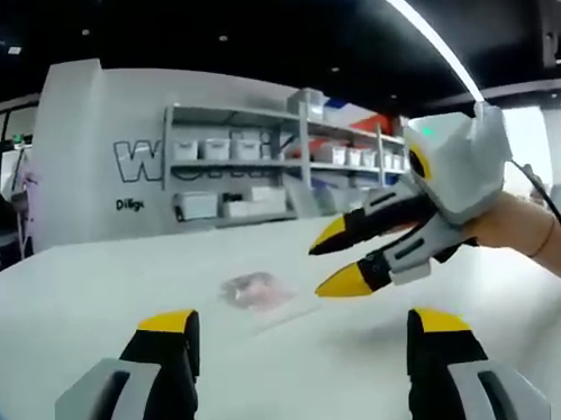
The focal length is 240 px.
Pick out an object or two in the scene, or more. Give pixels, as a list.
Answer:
- clear resealable bag (259, 290)
- white table (84, 288)

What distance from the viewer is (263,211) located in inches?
106.30

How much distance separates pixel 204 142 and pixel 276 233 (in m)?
1.896

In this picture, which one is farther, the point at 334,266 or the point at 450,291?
the point at 334,266

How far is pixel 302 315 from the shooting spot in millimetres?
262

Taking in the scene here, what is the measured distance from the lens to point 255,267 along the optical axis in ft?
1.583

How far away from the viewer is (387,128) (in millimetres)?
4415

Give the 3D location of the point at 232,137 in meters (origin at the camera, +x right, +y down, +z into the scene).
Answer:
(-0.656, -0.961, 3.064)

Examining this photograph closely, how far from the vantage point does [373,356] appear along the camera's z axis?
164 mm

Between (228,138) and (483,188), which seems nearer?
(483,188)

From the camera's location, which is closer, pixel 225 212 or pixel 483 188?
pixel 483 188

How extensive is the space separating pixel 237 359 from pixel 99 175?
2955mm

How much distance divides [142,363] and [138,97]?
10.796ft

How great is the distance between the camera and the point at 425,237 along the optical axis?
0.165 m

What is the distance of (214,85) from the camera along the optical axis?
291.5cm

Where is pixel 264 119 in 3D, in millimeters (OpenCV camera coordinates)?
(-215, -1148, 2906)

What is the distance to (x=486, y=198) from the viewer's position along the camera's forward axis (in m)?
0.123

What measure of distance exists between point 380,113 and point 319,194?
2.677m
